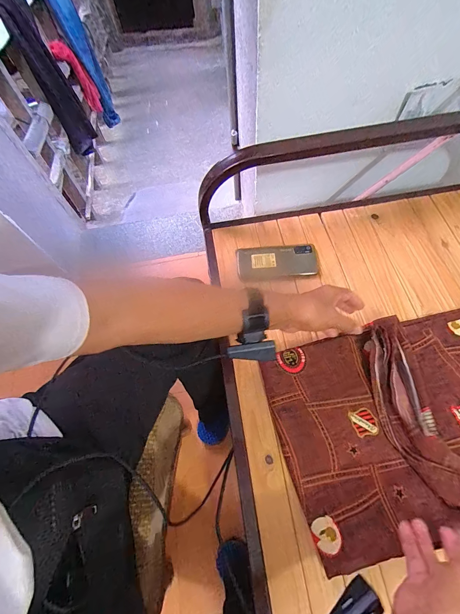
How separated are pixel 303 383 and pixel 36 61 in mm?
1337

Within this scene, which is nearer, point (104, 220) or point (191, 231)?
point (191, 231)

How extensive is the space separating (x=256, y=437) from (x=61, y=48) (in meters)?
1.51

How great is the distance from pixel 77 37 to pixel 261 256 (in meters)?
1.28

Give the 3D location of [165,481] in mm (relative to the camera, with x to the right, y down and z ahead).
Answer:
(-129, 347, 564)

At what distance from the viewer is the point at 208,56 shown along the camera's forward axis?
2.02 metres

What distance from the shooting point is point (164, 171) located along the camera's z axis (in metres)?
1.54

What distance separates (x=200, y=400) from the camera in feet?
2.20

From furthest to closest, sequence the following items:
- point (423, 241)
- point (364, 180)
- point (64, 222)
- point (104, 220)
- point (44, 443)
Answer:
point (104, 220) → point (64, 222) → point (364, 180) → point (423, 241) → point (44, 443)

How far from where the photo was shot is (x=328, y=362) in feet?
1.58

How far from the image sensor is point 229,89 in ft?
3.13

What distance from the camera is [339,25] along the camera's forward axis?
0.58 m

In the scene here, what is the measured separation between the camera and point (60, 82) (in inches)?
43.07

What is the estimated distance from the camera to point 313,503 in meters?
0.39

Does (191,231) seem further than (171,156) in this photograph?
No

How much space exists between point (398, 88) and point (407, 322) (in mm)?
604

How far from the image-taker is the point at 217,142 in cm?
155.4

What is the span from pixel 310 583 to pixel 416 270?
21.20 inches

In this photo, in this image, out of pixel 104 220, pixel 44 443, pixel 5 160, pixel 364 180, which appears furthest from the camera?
pixel 104 220

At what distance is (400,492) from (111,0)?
2193mm

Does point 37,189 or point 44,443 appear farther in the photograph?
point 37,189

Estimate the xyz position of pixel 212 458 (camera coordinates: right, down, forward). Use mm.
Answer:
(-46, 406, 757)

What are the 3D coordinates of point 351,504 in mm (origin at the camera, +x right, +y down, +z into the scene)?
(170, 275, 394)
